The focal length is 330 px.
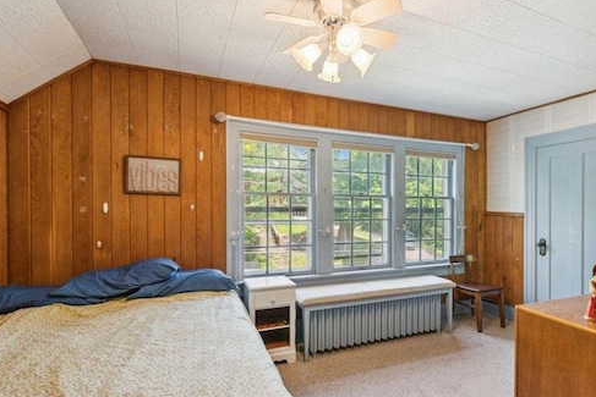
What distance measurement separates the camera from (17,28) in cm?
202

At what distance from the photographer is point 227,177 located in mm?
3159

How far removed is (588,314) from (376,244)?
2353 mm

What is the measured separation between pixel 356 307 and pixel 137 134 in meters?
2.52

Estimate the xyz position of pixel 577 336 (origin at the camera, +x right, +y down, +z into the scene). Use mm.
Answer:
(1370, 678, 1483)

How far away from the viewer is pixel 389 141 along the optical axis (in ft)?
12.4

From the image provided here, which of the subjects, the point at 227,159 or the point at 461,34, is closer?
the point at 461,34

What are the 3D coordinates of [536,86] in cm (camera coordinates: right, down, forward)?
(231, -109, 296)

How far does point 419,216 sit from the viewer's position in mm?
3996

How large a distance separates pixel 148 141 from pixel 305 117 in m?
1.50

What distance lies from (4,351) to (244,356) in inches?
45.2

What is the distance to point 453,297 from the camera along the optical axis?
3.92m

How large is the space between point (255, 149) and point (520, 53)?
7.93 feet

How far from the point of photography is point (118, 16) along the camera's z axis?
6.95 ft

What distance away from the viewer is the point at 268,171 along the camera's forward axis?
11.1 ft

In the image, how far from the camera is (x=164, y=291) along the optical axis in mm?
2502

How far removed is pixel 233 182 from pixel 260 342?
5.79 feet

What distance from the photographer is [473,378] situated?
2.47m

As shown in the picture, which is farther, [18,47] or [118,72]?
[118,72]

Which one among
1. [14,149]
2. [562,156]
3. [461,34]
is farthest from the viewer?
[562,156]

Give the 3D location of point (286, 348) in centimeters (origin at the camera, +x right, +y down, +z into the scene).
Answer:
(-8, 131, 284)

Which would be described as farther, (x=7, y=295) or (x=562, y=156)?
(x=562, y=156)

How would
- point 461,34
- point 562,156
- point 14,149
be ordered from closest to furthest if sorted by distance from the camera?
point 461,34
point 14,149
point 562,156
